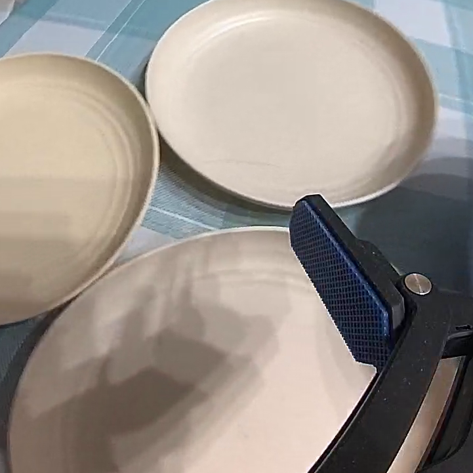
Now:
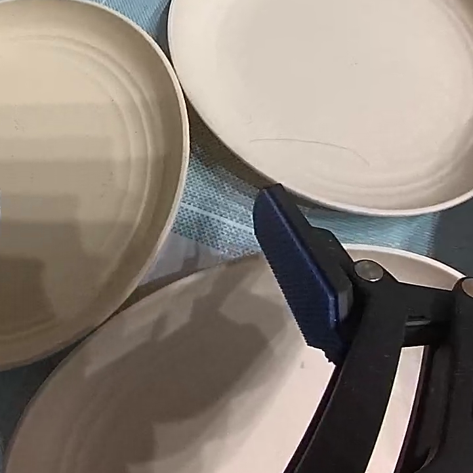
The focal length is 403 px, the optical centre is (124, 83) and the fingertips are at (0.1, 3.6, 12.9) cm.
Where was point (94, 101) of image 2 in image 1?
[87, 135]
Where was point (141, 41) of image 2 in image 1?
[125, 89]
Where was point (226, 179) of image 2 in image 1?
[187, 190]
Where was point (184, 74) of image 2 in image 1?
[157, 114]
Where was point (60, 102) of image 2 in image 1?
[61, 135]
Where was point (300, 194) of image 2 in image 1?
[252, 199]
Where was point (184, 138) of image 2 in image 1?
[154, 162]
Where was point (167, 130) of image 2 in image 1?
[143, 156]
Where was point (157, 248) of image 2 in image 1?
[127, 240]
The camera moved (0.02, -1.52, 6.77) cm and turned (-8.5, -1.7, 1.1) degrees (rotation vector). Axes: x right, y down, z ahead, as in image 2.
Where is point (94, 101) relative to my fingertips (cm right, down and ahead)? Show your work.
Same point in image 1: (87, 135)
Lens distortion: small
With the camera's turn undone = (87, 135) rotated by (8.5, 1.7, -1.1) degrees = (100, 75)
Shift in y = 75 - 101 = -26 px
Pixels from centre = 75 - 83 = -8 px
Depth = (focal length * move down - pixels from centre * move ahead) / shift = (403 * (-1.52) - (-8) * 6.77) / (-26) = (-612.56 - (-54.16)) / (-26) = -558.4 / (-26) = 21.5 cm
Right of the camera = (x - centre x) * depth / focal length = (94 - 124) * 21.5 / 403 = -1.6 cm
Down from the camera = (y - centre y) * depth / focal length = (101 - 83) * 21.5 / 403 = 1.0 cm
Offset = (right, down, depth) - fingertips = (-1.6, 1.0, 21.5) - (0.1, 3.6, 12.9) = (-1.7, -2.6, 8.6) cm
Would the fingertips close on that exact spot? no
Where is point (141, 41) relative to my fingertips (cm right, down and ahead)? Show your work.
Same point in image 1: (125, 89)
Lens distortion: small
With the camera's turn undone = (125, 89) rotated by (8.5, 1.7, -1.1) degrees = (137, 29)
Shift in y = 29 - 41 = -12 px
Pixels from centre = 29 - 83 = -54 px
Depth = (focal length * move down - pixels from centre * move ahead) / shift = (403 * (-1.52) - (-54) * 6.77) / (-12) = (-612.56 - (-365.58)) / (-12) = -246.98 / (-12) = 20.6 cm
Right of the camera = (x - centre x) * depth / focal length = (141 - 124) * 20.6 / 403 = 0.9 cm
Down from the camera = (y - centre y) * depth / focal length = (41 - 83) * 20.6 / 403 = -2.1 cm
Offset = (right, down, depth) - fingertips = (0.9, -2.1, 20.6) - (0.1, 3.6, 12.9) = (0.8, -5.7, 7.7) cm
Would the fingertips close on that exact spot? no
